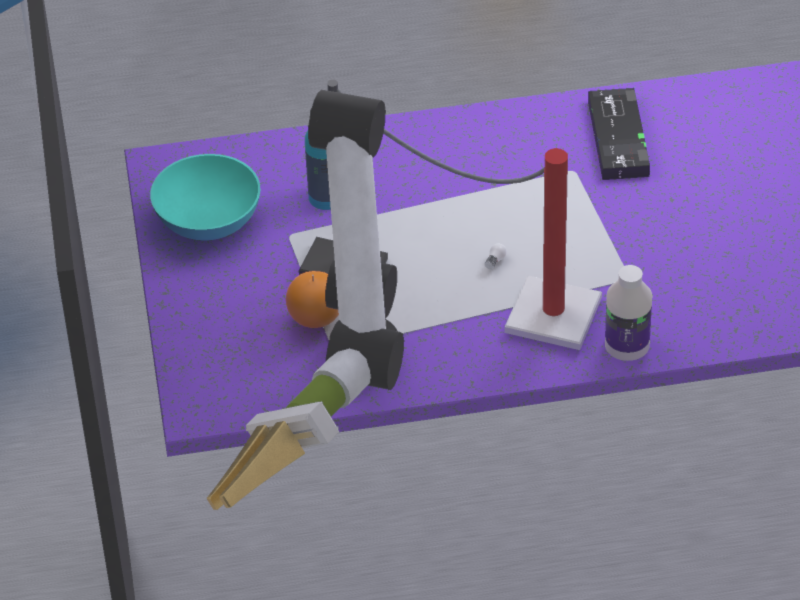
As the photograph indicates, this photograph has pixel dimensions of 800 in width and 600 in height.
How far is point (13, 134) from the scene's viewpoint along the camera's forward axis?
5.090 m

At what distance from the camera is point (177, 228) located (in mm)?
3643

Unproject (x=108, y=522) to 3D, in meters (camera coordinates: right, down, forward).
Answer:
(-0.376, 0.287, 3.512)

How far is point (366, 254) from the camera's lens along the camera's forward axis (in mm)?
3163

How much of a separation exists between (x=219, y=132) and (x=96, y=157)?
234 mm

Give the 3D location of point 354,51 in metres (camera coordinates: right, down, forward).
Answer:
(-0.087, -0.478, 5.230)

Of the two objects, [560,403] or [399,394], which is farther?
[560,403]

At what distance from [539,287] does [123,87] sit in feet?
5.842

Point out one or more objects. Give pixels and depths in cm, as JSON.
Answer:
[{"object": "bottle", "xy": [628, 315], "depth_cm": 345.6}, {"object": "bowl", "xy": [205, 196], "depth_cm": 374.5}]

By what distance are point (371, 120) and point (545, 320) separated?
1.613ft

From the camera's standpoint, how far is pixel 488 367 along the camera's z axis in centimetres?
351.4

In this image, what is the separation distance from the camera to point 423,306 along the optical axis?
3592 mm

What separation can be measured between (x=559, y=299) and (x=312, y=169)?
1.310 ft

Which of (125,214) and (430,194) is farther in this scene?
(125,214)

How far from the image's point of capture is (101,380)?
3.999m

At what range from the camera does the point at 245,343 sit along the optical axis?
355.6cm

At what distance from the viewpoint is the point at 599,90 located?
3851 millimetres
